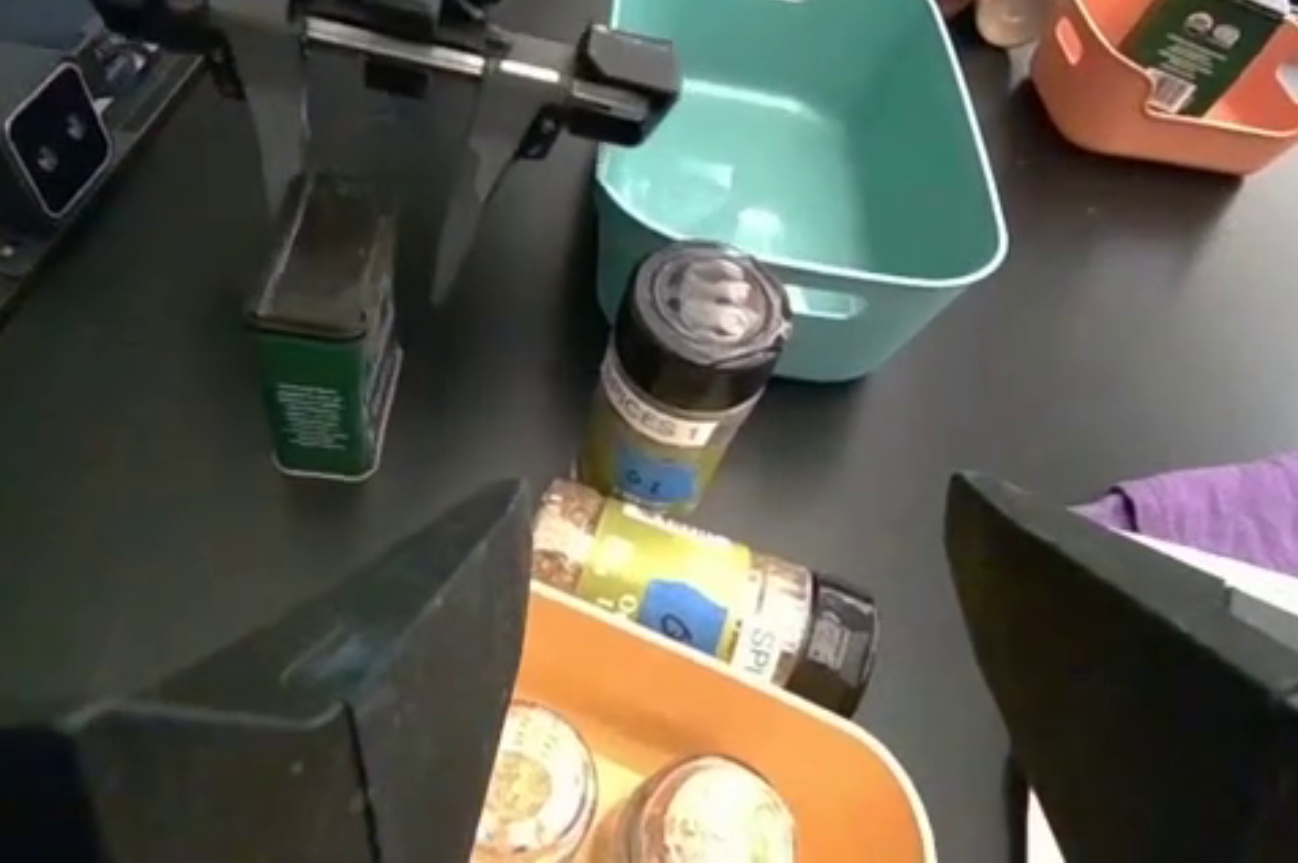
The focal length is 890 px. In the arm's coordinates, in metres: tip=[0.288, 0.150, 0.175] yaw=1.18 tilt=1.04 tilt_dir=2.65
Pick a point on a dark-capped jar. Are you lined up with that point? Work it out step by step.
Dark-capped jar: at (689, 386)
Going straight down, the gripper lands at: (602, 771)
Offset right in the image ≈ 0.015 m
Offset up in the image ≈ 0.085 m
Image right, in the arm's axes = (cos(yaw), sin(yaw)) = (cos(1.18), sin(1.18)) = (0.381, 0.925)
Image up, in the arm's axes = (-sin(yaw), cos(yaw)) = (-0.925, 0.381)
Move = offset right · image right + offset up · image up = 0.015 · (0.381, 0.925) + 0.085 · (-0.925, 0.381) = (-0.073, 0.046) m
Goal = tip + move = (0.288, 0.150) + (-0.073, 0.046) = (0.215, 0.196) m
Distance to move = √((-0.073)² + 0.046²) = 0.086 m
Lined up (within 0.02 m)? 0.086 ≥ 0.02, so no
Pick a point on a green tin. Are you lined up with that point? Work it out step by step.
Green tin: at (334, 329)
Going straight down, the gripper lands at: (602, 771)
Offset right in the image ≈ -0.078 m
Offset up in the image ≈ 0.101 m
Image right, in the arm's axes = (cos(yaw), sin(yaw)) = (cos(1.18), sin(1.18)) = (0.381, 0.925)
Image up, in the arm's axes = (-sin(yaw), cos(yaw)) = (-0.925, 0.381)
Move = offset right · image right + offset up · image up = -0.078 · (0.381, 0.925) + 0.101 · (-0.925, 0.381) = (-0.123, -0.034) m
Goal = tip + move = (0.288, 0.150) + (-0.123, -0.034) = (0.165, 0.116) m
Distance to move = √((-0.123)² + (-0.034)²) = 0.128 m
Lined up (within 0.02 m)? 0.128 ≥ 0.02, so no
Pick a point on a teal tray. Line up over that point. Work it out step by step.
Teal tray: at (802, 126)
Going straight down, the gripper lands at: (602, 771)
Offset right in the image ≈ 0.097 m
Offset up in the image ≈ 0.321 m
Image right, in the arm's axes = (cos(yaw), sin(yaw)) = (cos(1.18), sin(1.18)) = (0.381, 0.925)
Image up, in the arm's axes = (-sin(yaw), cos(yaw)) = (-0.925, 0.381)
Move = offset right · image right + offset up · image up = 0.097 · (0.381, 0.925) + 0.321 · (-0.925, 0.381) = (-0.260, 0.212) m
Goal = tip + move = (0.288, 0.150) + (-0.260, 0.212) = (0.028, 0.362) m
Distance to move = √((-0.260)² + 0.212²) = 0.335 m
Lined up before the move (within 0.02 m)? 0.335 ≥ 0.02, so no
